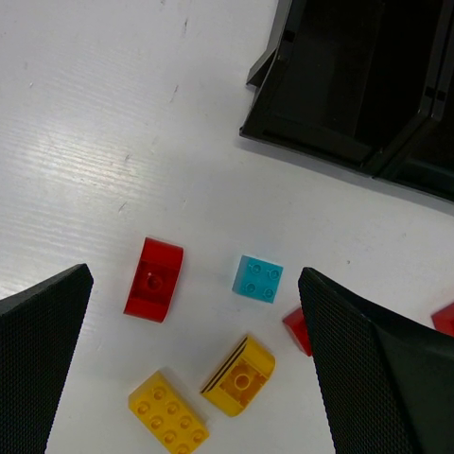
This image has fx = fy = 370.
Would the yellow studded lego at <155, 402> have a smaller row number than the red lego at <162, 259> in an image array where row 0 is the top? no
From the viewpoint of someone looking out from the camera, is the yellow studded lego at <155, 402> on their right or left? left
